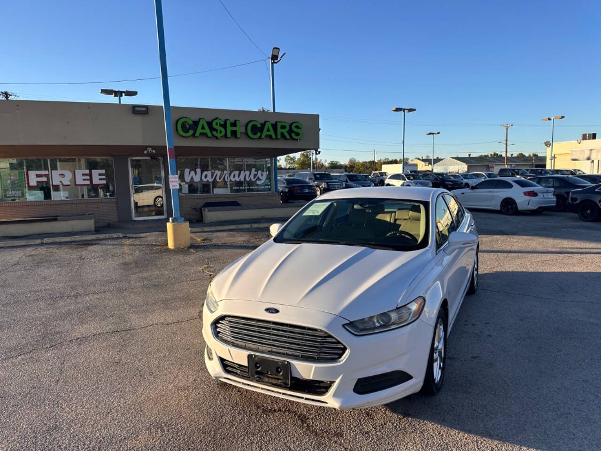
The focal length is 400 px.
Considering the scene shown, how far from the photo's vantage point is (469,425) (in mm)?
2895

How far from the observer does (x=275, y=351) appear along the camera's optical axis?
9.15 feet

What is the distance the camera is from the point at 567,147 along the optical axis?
55.7 meters

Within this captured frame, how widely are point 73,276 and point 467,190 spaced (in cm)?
1593

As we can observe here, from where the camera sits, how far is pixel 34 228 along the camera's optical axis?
12.0 meters

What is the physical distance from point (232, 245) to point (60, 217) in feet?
21.2

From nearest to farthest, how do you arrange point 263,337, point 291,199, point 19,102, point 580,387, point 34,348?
point 263,337
point 580,387
point 34,348
point 19,102
point 291,199

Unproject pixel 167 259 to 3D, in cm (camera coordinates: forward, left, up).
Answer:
(855, 283, -72)

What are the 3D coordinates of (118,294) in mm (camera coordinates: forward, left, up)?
(6184, 2794, -1063)

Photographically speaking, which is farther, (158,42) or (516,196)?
(516,196)

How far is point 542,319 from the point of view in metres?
4.89

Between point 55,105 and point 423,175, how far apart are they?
3040cm

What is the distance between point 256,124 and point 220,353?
11.8 meters

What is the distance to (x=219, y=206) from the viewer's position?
1554cm

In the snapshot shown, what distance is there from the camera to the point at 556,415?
2992 millimetres

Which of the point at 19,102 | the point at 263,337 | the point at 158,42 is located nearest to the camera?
the point at 263,337

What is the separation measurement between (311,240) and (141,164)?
12411 mm

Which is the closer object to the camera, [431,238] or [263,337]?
[263,337]

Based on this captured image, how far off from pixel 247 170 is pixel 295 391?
14587 millimetres

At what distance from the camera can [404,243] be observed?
3.85 metres

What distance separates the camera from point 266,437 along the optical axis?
9.19 ft

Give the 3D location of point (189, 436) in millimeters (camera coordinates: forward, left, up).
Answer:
(2836, 779, -1483)

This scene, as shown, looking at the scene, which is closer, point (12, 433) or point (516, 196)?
point (12, 433)
